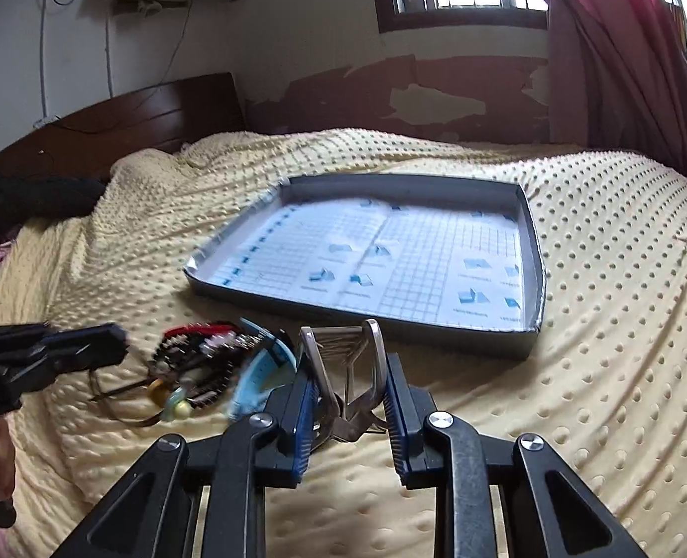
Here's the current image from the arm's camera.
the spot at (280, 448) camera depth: 7.3 centimetres
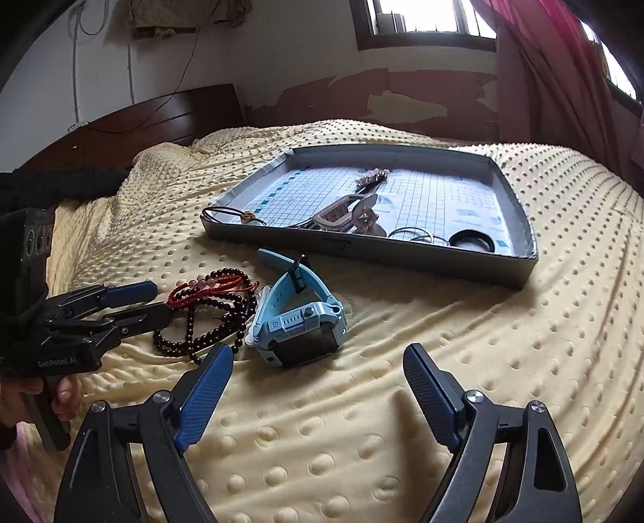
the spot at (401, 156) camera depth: 33.4 centimetres
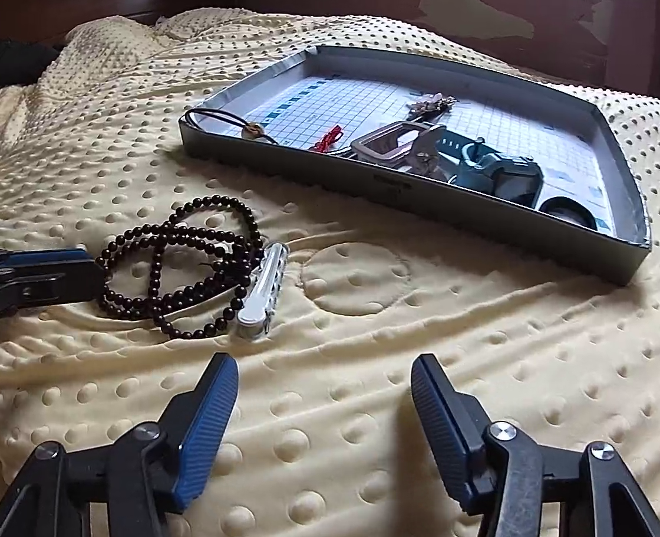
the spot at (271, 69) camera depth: 34.8 centimetres
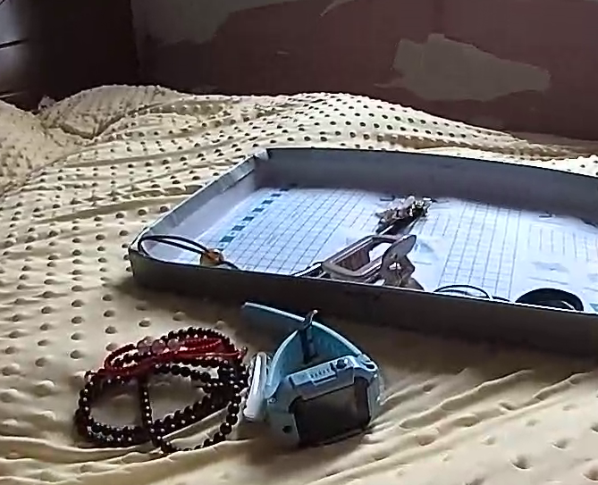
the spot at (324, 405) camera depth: 24.2 centimetres
